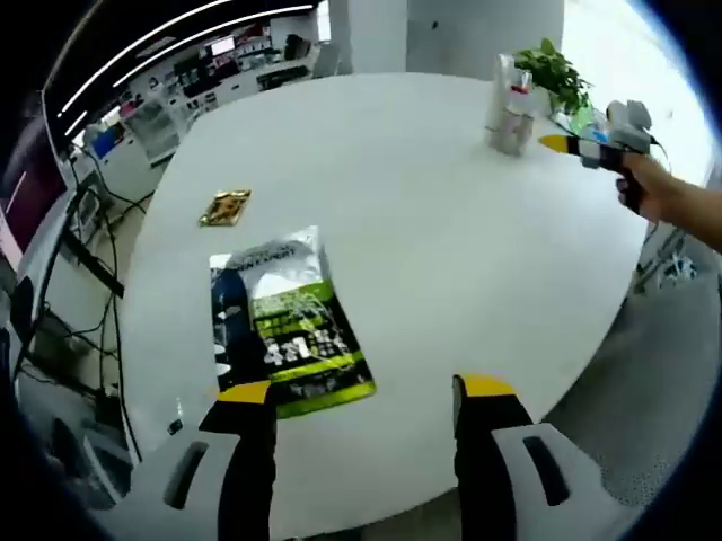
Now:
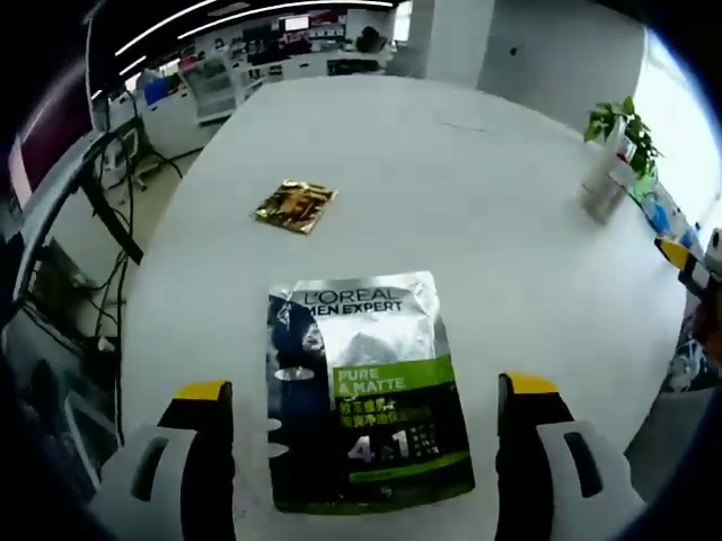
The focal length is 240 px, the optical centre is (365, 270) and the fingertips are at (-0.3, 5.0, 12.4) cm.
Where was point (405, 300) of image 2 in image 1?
[298, 247]
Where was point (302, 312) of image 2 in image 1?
[232, 272]
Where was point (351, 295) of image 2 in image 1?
[261, 254]
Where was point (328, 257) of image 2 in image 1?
[251, 236]
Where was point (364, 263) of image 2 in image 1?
[276, 232]
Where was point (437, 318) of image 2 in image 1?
[320, 253]
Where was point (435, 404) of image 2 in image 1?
[324, 313]
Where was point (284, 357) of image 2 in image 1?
[222, 303]
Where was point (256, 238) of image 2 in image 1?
[202, 238]
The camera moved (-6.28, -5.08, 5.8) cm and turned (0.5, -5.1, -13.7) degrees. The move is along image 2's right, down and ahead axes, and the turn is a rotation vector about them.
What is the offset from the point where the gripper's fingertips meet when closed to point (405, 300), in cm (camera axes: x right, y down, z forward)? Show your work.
Same point in image 1: (298, 247)
Lens distortion: small
With the camera's turn undone = (298, 247) rotated by (-0.5, 5.1, 13.7) degrees = (327, 237)
Shift in x = 327 - 405 = -78 px
Pixels from centre = 327 - 365 = -38 px
Depth = (focal length * move right - pixels from centre * move ahead) / shift = (240 * (-6.28) - (-38) * 5.8) / (-78) = (-1507.2 - (-220.4)) / (-78) = -1286.8 / (-78) = 16.5 cm
Right of the camera = (x - centre x) * depth / focal length = (405 - 365) * 16.5 / 240 = 2.8 cm
Down from the camera = (y - centre y) * depth / focal length = (300 - 270) * 16.5 / 240 = 2.1 cm
Offset = (right, down, depth) - fingertips = (2.8, 2.1, 16.5) - (-0.3, 5.0, 12.4) = (3.1, -2.9, 4.1) cm
Would the fingertips close on that exact spot? no
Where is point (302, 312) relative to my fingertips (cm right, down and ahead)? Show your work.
Same point in image 1: (232, 272)
Lens distortion: too large to triangulate
Estimated depth: about 15.1 cm
Right of the camera = (x - centre x) * depth / focal length = (302 - 365) * 15.1 / 240 = -4.0 cm
Down from the camera = (y - centre y) * depth / focal length = (312 - 270) * 15.1 / 240 = 2.6 cm
Offset = (right, down, depth) - fingertips = (-4.0, 2.6, 15.1) - (-0.3, 5.0, 12.4) = (-3.7, -2.4, 2.7) cm
Would the fingertips close on that exact spot? no
